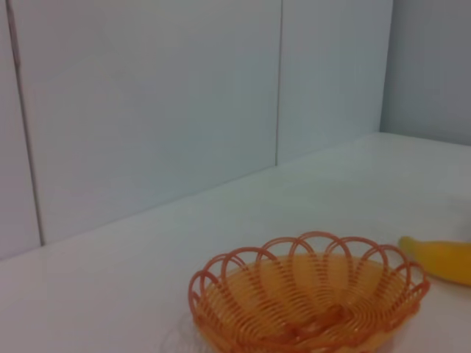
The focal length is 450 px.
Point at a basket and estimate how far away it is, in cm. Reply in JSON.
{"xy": [309, 297], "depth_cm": 35.2}
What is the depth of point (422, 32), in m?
0.911
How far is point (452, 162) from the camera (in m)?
0.765
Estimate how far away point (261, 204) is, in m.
0.578
